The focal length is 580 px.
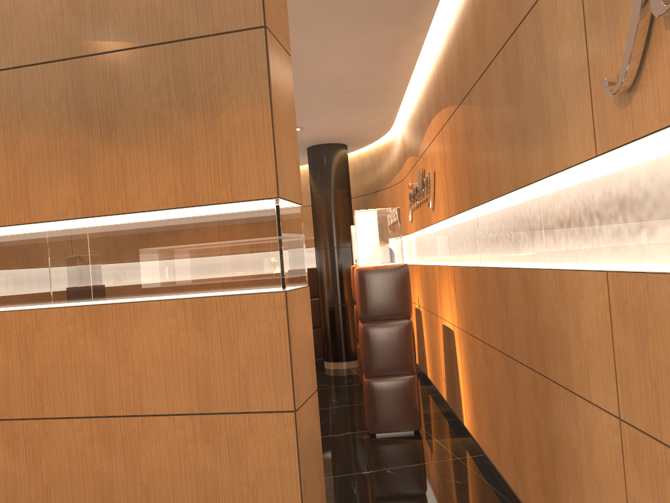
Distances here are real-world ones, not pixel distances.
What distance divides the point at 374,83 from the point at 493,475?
3757 mm

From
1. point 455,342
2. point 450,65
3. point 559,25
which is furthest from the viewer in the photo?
point 455,342

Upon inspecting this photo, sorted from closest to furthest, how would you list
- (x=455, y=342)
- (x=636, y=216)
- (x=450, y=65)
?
(x=636, y=216), (x=450, y=65), (x=455, y=342)

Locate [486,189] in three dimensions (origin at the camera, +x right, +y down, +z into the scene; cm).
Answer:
(93, -38, 356)

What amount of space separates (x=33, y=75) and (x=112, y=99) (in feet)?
1.41

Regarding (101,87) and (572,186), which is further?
(101,87)

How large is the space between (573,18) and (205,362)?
2022 mm

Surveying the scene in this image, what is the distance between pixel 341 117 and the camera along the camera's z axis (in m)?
7.07

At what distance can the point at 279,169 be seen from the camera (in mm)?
2526

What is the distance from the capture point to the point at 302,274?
279cm

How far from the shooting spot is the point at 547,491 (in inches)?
112

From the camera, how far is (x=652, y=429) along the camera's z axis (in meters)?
1.80

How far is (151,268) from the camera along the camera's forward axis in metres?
2.62

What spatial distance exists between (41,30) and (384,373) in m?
3.64

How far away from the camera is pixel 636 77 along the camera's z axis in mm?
1733

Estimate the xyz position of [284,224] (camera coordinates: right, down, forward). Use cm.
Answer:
(-22, -12, 255)

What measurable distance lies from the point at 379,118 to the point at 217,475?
5510 millimetres

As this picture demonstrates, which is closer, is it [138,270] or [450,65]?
[138,270]

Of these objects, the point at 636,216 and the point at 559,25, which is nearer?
the point at 636,216

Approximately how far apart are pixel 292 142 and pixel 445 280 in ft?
9.26

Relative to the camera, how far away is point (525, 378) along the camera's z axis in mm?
3080

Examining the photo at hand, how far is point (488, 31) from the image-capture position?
3246mm

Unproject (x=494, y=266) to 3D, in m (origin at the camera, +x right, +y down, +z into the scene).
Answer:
(0.97, 0.09, 3.53)
